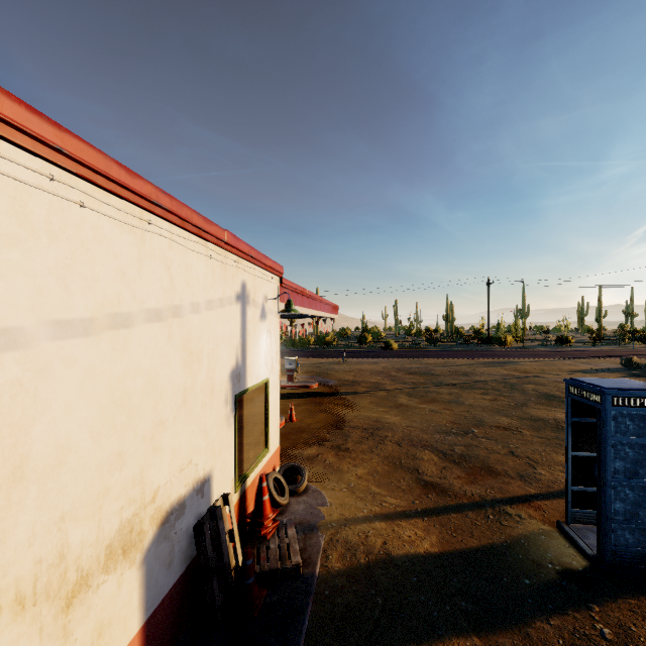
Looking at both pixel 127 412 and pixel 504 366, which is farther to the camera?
pixel 504 366

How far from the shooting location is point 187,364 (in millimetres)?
3879

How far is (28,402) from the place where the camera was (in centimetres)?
209

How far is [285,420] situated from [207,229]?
9.43 meters

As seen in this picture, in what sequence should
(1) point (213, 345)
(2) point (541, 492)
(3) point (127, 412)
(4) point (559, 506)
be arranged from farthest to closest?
(2) point (541, 492) > (4) point (559, 506) > (1) point (213, 345) > (3) point (127, 412)

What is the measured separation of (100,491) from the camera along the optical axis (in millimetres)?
2637

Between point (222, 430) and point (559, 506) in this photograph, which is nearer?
point (222, 430)

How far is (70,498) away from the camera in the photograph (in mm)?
2373

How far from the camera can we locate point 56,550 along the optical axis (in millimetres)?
2266

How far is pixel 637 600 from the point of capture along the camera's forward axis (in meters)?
4.28

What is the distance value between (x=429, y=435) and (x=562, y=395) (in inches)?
347

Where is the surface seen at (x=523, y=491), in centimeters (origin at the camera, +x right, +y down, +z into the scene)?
(439, 368, 708)

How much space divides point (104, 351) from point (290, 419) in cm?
1007

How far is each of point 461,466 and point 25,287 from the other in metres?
9.18

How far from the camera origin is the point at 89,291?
8.31ft

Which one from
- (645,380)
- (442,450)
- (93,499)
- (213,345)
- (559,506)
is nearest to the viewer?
(93,499)

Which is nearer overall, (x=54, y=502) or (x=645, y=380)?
(x=54, y=502)

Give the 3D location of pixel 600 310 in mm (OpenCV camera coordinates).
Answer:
(40237, -1832, 46906)

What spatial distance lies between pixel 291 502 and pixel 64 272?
6078 millimetres

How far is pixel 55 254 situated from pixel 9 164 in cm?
57

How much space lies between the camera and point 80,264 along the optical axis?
8.05ft

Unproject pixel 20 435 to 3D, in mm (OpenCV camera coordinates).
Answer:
(-1908, 710, 2039)

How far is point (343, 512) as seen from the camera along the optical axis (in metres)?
6.30
